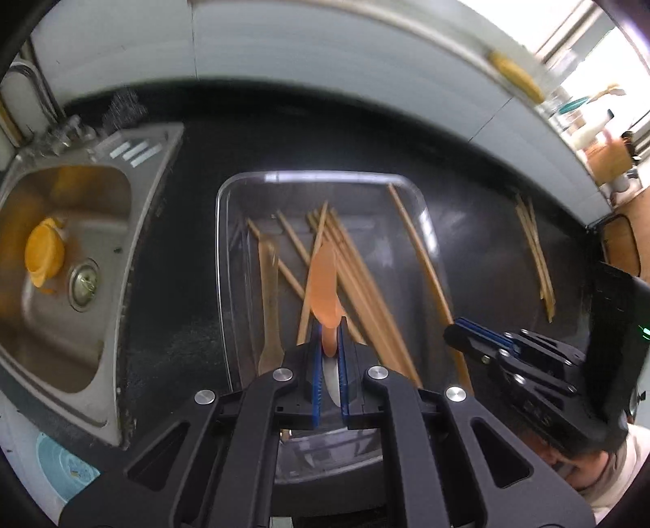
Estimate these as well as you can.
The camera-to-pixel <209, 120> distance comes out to 28.5cm.
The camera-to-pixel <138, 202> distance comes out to 22.0cm.
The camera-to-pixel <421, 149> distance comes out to 36.2cm.
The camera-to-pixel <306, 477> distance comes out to 18.2cm.
